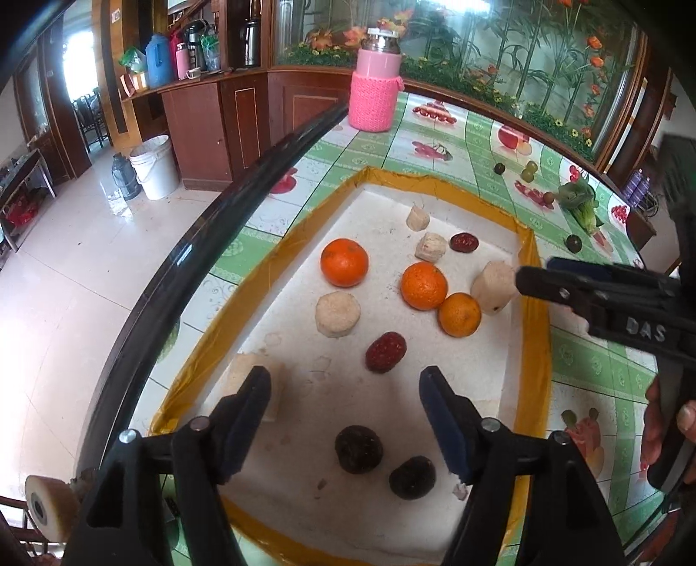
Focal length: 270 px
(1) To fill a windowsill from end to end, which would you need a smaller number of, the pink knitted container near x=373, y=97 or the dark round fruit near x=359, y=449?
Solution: The pink knitted container.
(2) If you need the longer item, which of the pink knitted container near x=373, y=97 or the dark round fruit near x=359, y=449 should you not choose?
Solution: The dark round fruit.
